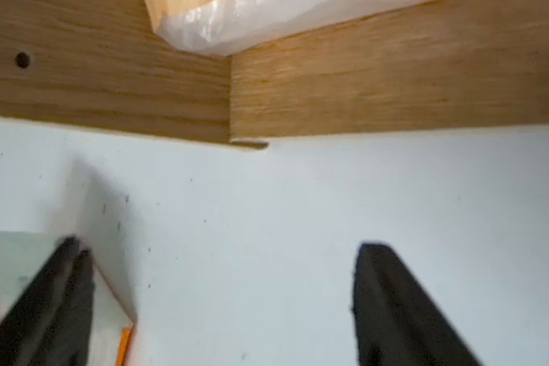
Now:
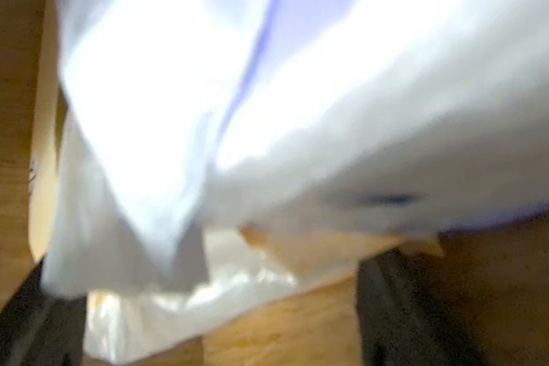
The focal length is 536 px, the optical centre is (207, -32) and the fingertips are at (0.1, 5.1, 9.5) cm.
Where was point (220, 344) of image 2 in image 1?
[255, 49]
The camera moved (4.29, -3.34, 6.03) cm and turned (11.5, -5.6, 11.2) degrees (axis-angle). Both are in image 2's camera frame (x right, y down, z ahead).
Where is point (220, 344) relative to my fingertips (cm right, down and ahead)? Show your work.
In image 1: (255, 49)
Lens distortion: small
Corrected for the turn = (255, 49) rotated by (-11.5, 5.6, -11.2) degrees = (339, 148)
Disparity in y = 148 - 344 = -196 px
Pixels from centre = 148 - (-32) = 180 px
Depth = (focal length * move down - pixels from centre * move ahead) / disparity = (536 * (-3.34) - 180 * 6.03) / (-196) = (-1790.24 - 1085.4) / (-196) = -2875.64 / (-196) = 14.7 cm
Right of the camera ≈ 0.4 cm
Down from the camera ≈ 9.7 cm
Offset = (right, down, depth) - fingertips = (0.4, 9.7, 14.7) - (0.1, 5.1, 9.5) = (0.3, 4.6, 5.2) cm
Between the fingers? no
